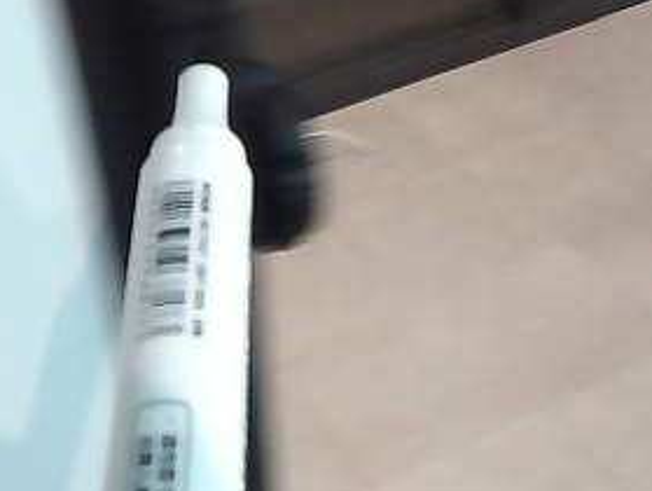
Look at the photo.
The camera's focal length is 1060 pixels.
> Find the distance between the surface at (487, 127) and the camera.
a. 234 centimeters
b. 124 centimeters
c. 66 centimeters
a. 234 centimeters
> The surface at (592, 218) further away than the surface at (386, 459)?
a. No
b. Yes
b. Yes
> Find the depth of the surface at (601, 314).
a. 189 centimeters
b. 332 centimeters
a. 189 centimeters
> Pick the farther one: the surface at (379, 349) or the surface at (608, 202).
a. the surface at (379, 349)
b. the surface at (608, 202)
b. the surface at (608, 202)
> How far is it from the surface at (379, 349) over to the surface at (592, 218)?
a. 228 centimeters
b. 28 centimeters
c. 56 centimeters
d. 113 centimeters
c. 56 centimeters
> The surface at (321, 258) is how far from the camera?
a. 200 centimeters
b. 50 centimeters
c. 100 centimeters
a. 200 centimeters
